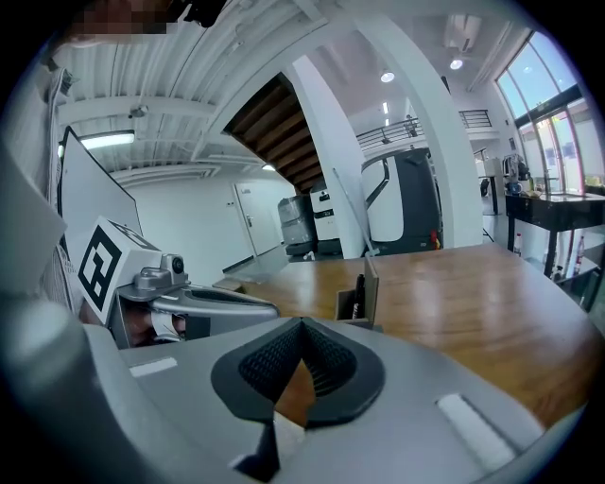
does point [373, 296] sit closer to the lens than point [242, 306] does nope
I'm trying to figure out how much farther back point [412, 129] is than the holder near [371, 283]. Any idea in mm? 3712 millimeters
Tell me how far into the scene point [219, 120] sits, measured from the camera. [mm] 1394 millimeters
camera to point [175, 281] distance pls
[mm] 109 millimeters
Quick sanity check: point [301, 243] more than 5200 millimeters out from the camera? nope
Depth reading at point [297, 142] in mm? 2019 millimeters
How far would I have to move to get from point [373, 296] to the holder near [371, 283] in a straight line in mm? 15 millimeters
